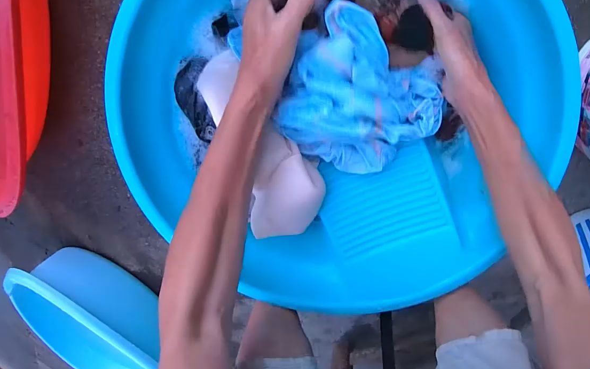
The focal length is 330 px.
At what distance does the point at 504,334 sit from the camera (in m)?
0.254

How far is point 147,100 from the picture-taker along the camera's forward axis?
32.9cm

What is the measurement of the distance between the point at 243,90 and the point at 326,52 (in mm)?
78

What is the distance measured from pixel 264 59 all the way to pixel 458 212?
0.983ft

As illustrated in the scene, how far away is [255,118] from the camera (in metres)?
0.281

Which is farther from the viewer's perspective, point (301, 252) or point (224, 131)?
point (301, 252)

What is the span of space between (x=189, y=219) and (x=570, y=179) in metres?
0.602

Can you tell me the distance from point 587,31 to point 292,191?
19.48 inches

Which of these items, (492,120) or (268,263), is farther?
(268,263)

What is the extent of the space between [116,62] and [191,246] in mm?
191

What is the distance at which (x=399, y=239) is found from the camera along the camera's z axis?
0.378 metres

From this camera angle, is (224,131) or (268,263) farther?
(268,263)

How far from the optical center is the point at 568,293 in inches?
7.77

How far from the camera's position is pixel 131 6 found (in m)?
0.243

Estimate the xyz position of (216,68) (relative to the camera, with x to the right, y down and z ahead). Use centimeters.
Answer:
(-9.0, -12.4, 33.8)

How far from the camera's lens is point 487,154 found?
27.7 cm

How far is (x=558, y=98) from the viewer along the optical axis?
0.768ft

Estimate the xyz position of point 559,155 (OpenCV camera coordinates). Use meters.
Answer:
(0.271, -0.022, 0.257)

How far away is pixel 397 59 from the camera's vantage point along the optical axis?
28.2 centimetres

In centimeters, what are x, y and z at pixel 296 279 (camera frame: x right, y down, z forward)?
(0.0, 12.5, 42.2)

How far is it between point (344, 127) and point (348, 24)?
0.094 metres
